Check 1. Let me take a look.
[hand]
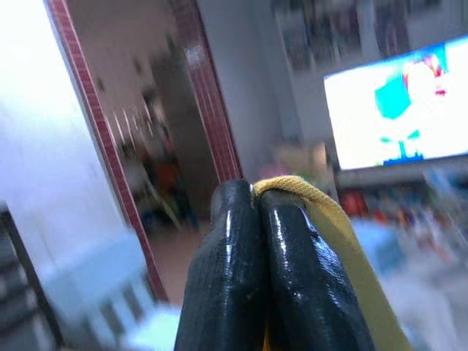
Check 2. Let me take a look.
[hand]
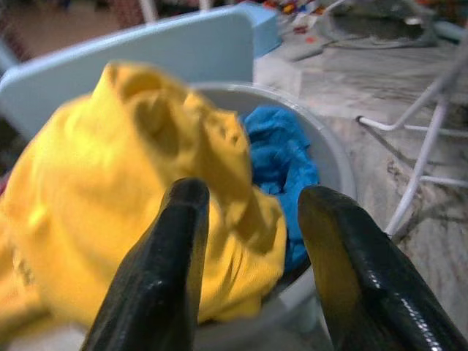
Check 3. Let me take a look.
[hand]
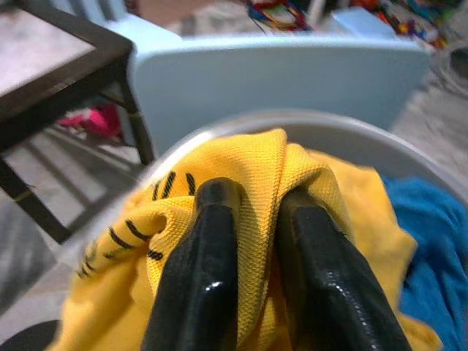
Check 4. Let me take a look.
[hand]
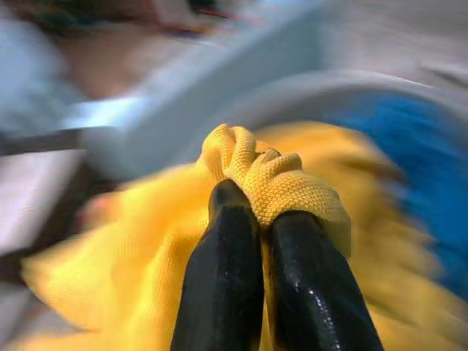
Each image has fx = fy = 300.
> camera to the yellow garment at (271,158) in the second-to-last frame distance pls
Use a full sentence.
The yellow garment at (271,158) in the second-to-last frame sits 9.2 cm from the camera.
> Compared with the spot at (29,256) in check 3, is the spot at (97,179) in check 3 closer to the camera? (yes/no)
no
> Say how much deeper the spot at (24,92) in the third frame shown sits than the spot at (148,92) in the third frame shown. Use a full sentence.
Taking the spot at (148,92) in the third frame shown as the reference, the spot at (24,92) in the third frame shown is farther away by 21.3 cm.
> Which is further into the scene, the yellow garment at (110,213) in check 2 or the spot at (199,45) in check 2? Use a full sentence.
Looking at the yellow garment at (110,213) in check 2 and the spot at (199,45) in check 2, the one further back is the spot at (199,45) in check 2.
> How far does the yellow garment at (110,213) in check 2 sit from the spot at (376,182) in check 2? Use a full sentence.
Between the spot at (376,182) in check 2 and the yellow garment at (110,213) in check 2, the distance is 100.6 cm.
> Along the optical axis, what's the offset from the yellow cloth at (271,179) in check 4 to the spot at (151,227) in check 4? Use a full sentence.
The spot at (151,227) in check 4 sits deeper in the scene than the yellow cloth at (271,179) in check 4, by 3.4 cm.
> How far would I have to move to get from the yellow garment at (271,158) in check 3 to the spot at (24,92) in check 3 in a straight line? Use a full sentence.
The 3D distance between the yellow garment at (271,158) in check 3 and the spot at (24,92) in check 3 comes to 63.2 cm.
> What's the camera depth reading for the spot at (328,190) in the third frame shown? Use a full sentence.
The photo places the spot at (328,190) in the third frame shown at a depth of 8.8 cm.
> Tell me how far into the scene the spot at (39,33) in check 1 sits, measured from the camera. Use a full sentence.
Measured from the camera, the spot at (39,33) in check 1 is 102.1 cm away.
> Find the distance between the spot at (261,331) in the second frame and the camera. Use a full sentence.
The estimated depth of the spot at (261,331) in the second frame from the camera is 20.7 cm.
